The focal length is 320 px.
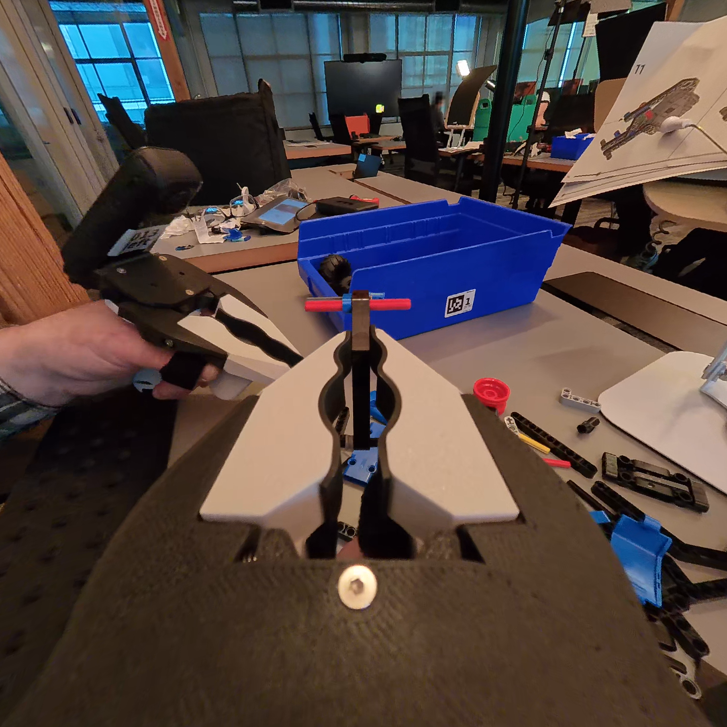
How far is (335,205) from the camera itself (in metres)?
0.630

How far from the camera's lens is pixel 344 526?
0.695 ft

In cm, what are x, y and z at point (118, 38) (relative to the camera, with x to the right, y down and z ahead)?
(-342.1, -455.7, 449.7)

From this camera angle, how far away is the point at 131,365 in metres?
0.235

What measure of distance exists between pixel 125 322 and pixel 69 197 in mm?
4650

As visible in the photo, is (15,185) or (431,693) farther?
(15,185)

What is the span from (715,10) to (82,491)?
888.8cm

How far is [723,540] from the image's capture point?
0.200 m

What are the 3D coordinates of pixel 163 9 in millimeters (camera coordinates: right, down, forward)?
(-2094, -3728, 3381)

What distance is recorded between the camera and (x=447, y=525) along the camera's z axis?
6.4cm

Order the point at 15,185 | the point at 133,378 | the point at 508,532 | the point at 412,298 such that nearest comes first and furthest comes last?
the point at 508,532
the point at 133,378
the point at 412,298
the point at 15,185

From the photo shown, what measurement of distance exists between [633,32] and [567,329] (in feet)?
5.935

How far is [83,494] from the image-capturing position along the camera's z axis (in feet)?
0.735

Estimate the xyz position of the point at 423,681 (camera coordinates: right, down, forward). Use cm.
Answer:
(0.8, 4.0, 4.1)

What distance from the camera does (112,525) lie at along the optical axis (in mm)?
206

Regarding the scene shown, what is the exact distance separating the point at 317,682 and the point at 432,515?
0.110ft

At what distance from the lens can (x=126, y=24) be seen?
174.85 inches

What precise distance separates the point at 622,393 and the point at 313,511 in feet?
1.108

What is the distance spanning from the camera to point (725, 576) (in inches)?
7.28

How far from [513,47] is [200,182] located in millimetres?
941

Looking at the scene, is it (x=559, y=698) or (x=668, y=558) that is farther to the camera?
(x=668, y=558)

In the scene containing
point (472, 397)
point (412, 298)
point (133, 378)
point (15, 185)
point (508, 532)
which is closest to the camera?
point (508, 532)
